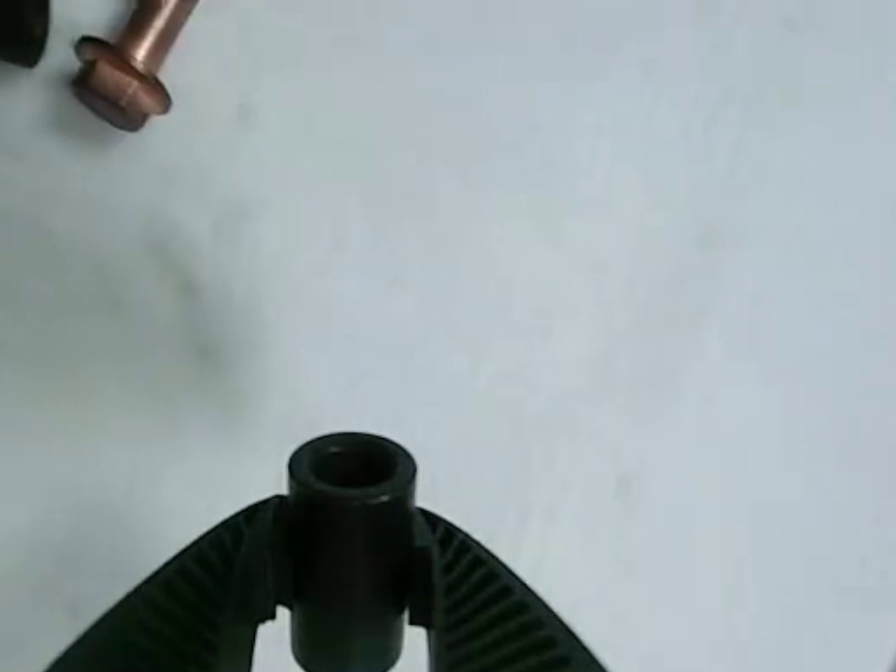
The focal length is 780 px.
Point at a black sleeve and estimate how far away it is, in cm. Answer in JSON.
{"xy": [351, 556], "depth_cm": 12.1}
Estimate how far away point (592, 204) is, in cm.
18.9
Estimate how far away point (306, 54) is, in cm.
17.4
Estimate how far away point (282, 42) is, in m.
0.172
